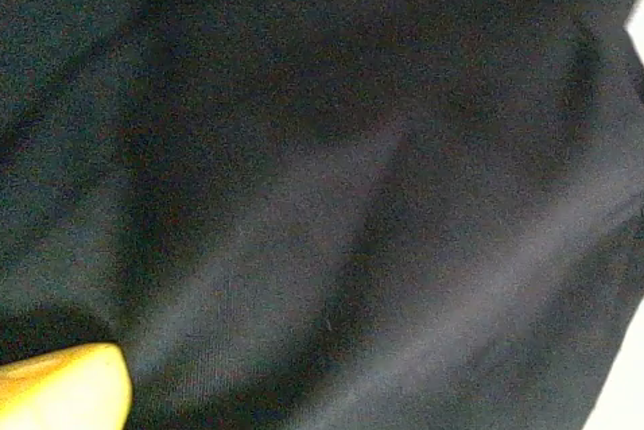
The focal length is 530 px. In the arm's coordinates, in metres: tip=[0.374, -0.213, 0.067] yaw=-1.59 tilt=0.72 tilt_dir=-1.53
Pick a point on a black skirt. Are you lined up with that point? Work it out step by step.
Black skirt: pixel (315, 163)
Where the gripper would land if lowered vertically: (295, 293)
Offset right in the image ≈ 0.009 m
Offset up in the image ≈ 0.027 m
Image right, in the arm's axes = (cos(yaw), sin(yaw)) = (cos(-1.59), sin(-1.59)) = (-0.019, -1.000)
Image up, in the arm's axes = (-sin(yaw), cos(yaw)) = (1.000, -0.019)
Move = offset right × image right + offset up × image up = 0.009 × (-0.019, -1.000) + 0.027 × (1.000, -0.019) = (0.027, -0.010) m
New position = tip + move = (0.374, -0.213) + (0.027, -0.010) = (0.401, -0.223) m
Distance to move = √(0.027² + (-0.010)²) = 0.029 m
Lined up (within 0.02 m)? 0.029 ≥ 0.02, so no
